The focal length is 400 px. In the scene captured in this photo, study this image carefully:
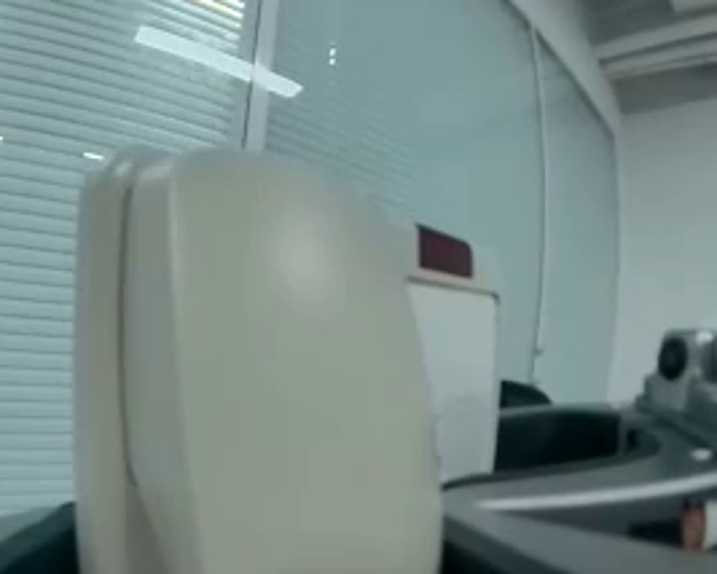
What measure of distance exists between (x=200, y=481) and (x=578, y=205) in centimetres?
204.6

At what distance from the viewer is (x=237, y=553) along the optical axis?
0.202ft

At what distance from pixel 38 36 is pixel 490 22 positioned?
140.6cm

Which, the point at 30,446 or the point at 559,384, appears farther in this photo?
the point at 559,384

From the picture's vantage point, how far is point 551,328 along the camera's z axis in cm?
159.4

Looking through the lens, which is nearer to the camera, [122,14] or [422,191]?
[122,14]

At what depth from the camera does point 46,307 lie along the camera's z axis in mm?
455

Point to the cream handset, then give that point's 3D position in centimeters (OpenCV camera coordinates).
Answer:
(253, 465), at (-1.7, 3.1, 6.4)

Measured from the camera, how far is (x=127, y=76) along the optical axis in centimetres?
54.3

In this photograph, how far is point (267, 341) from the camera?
0.066 metres

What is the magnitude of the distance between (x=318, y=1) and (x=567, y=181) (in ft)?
4.338

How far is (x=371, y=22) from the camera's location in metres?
0.926

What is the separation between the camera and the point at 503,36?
1400 millimetres

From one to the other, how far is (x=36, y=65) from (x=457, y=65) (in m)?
1.096

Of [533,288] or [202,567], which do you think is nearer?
[202,567]

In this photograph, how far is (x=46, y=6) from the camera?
442 mm

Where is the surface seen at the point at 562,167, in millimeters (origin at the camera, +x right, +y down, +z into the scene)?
(852, -482, 1686)

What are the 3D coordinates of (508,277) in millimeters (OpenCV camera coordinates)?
(469, -31, 1315)
